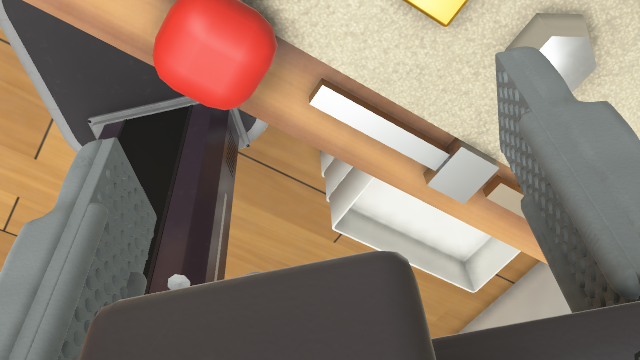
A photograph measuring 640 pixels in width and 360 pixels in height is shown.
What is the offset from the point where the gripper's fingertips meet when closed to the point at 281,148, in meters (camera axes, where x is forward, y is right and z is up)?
(1.288, -0.089, 0.065)

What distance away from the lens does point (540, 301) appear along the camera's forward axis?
5.422 feet

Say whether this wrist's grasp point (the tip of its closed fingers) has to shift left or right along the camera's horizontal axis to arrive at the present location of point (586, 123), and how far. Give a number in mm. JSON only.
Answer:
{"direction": "right", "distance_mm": 52}

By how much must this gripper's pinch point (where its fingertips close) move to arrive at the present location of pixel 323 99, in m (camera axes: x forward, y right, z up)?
(0.234, 0.004, 0.042)

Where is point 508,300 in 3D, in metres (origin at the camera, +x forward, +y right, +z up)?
(1.759, 0.544, -0.348)

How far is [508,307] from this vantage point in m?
1.75

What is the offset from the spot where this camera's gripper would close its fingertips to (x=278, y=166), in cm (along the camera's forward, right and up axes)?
(131.9, -9.9, 2.3)

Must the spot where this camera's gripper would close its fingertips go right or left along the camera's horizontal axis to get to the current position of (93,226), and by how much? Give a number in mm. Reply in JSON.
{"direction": "left", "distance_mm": 45}

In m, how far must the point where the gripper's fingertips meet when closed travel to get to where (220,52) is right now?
0.19

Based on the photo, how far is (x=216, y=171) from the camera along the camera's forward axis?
3.005 feet

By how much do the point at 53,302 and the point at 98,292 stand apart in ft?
0.06

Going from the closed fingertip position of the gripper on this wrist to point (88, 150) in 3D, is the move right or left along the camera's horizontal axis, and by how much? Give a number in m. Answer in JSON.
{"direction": "left", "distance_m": 0.055}

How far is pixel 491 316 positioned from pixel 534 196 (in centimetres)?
176.7

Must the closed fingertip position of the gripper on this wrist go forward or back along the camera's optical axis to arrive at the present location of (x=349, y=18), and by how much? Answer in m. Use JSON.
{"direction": "forward", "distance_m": 0.206}

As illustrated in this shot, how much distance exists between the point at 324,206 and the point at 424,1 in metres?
1.23

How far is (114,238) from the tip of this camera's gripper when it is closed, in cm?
5.4

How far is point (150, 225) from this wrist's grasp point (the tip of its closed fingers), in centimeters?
4.9

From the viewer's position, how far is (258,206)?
60.99 inches

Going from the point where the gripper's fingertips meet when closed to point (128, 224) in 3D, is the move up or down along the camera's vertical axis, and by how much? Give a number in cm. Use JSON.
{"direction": "down", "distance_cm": 2.1}

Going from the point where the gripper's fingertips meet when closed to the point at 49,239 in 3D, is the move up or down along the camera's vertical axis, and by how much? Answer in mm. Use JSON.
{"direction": "down", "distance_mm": 22}
